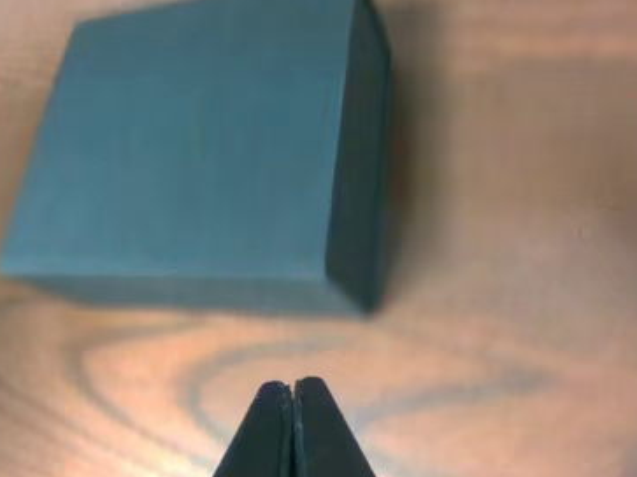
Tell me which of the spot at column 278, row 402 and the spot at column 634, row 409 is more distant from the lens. The spot at column 634, row 409 is the farther one.
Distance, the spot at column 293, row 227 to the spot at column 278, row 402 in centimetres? I get 17.4cm.
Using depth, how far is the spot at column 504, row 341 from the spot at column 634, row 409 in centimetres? About 6.1cm.
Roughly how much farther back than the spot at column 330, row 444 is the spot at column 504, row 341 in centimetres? The spot at column 504, row 341 is farther by 22.0cm.
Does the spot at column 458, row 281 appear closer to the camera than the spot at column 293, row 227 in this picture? Nope
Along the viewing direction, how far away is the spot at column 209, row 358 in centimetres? Estimated at 34.2cm.
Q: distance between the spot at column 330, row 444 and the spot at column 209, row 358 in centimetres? Straight line: 28.3cm.
